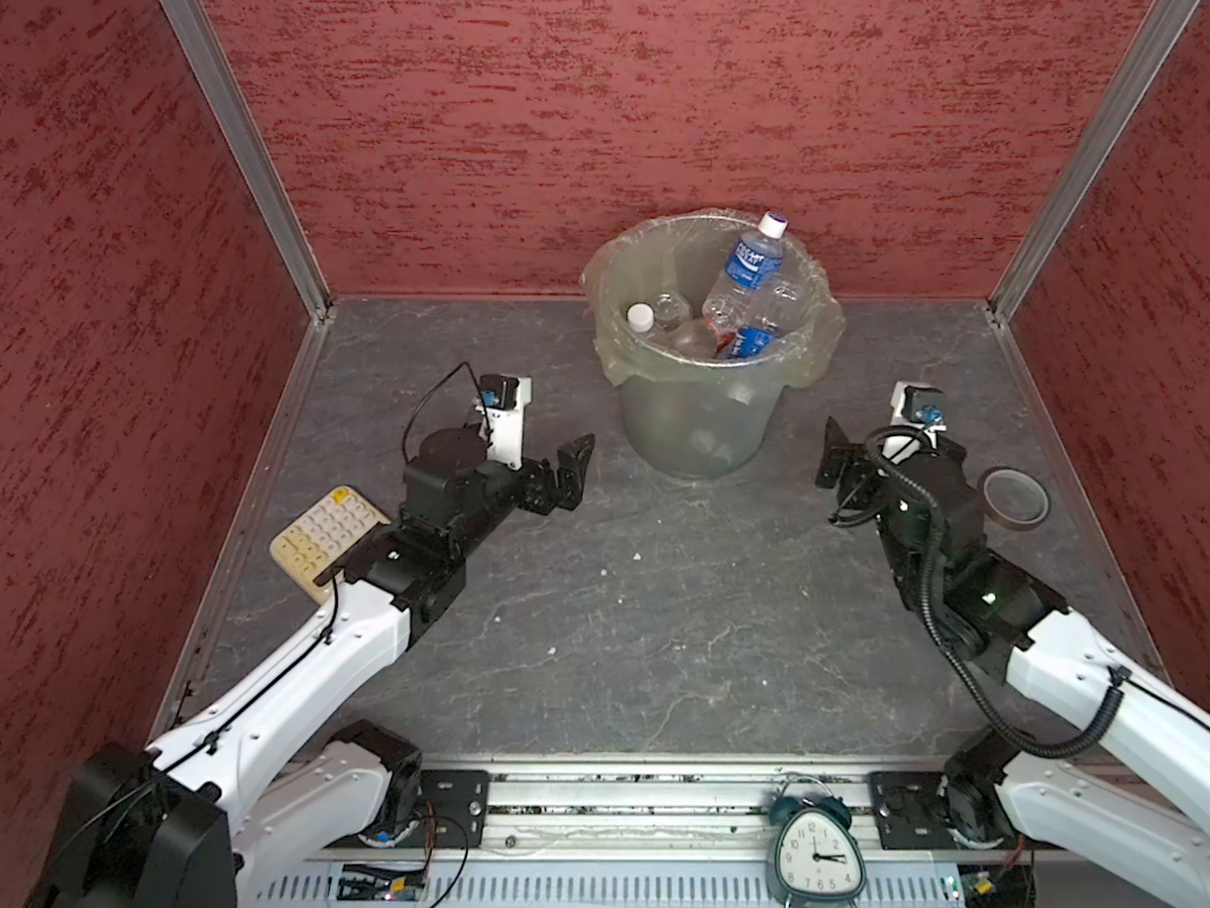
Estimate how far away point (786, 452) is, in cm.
105.3
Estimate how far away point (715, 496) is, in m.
1.005
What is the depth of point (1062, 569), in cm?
94.1
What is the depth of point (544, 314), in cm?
121.9
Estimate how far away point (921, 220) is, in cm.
113.7
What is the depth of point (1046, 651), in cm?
52.8
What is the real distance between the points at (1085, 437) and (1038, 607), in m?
0.621
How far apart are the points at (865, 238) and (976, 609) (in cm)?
73.2
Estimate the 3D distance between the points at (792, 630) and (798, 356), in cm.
34.7
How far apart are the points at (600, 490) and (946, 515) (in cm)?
54.4
